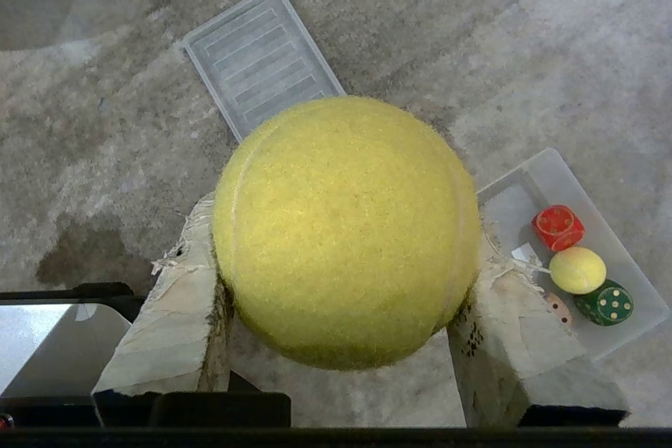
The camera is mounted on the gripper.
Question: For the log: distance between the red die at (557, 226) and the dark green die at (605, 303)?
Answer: 0.120 meters

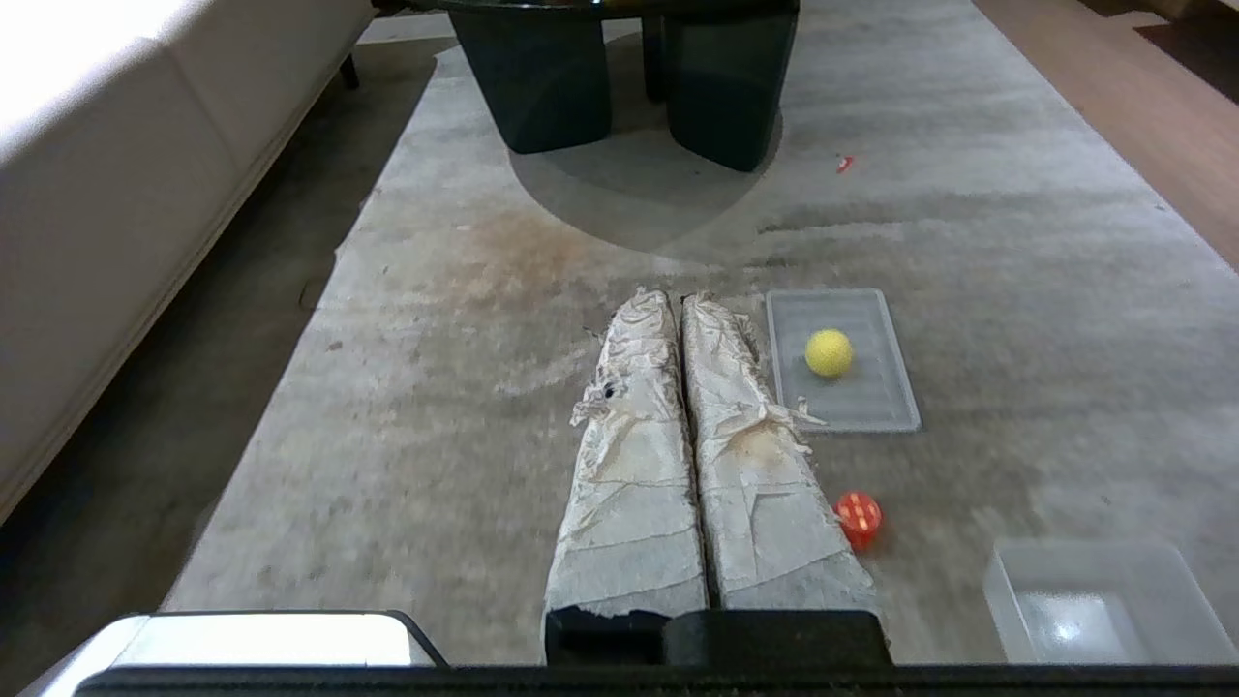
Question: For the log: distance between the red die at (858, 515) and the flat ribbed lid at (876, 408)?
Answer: 0.204 meters

